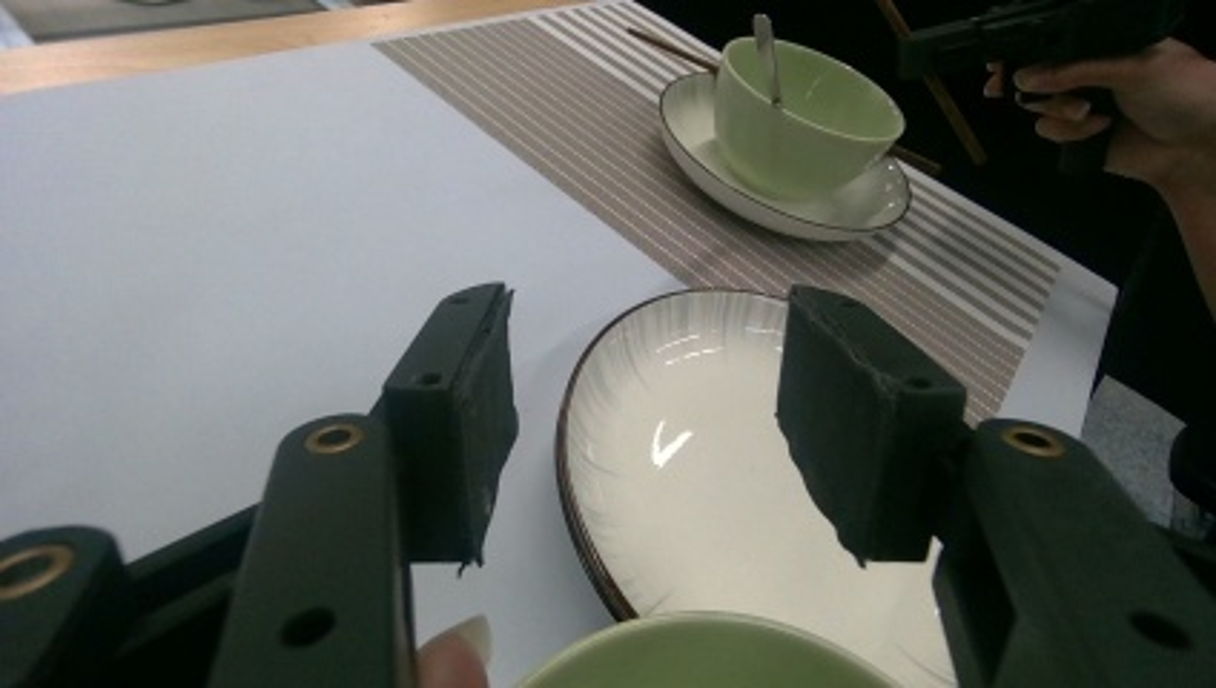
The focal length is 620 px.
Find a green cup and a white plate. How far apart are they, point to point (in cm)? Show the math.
Green cup: at (798, 147), depth ≈ 36.1 cm
White plate: at (704, 534), depth ≈ 22.8 cm
Gap in the image plane ≈ 20.0 cm
Depth gap = 36.1 - 22.8 = 13.3 cm
Distance = √(gap in the image plane² + depth gap²) = √(20.0² + 13.3²) = 24.0 cm
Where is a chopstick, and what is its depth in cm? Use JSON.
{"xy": [655, 41], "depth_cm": 53.7}
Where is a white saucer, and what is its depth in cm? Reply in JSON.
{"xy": [815, 222], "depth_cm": 36.1}
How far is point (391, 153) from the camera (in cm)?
34.8
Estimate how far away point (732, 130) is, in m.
0.39
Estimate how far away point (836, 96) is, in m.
0.43
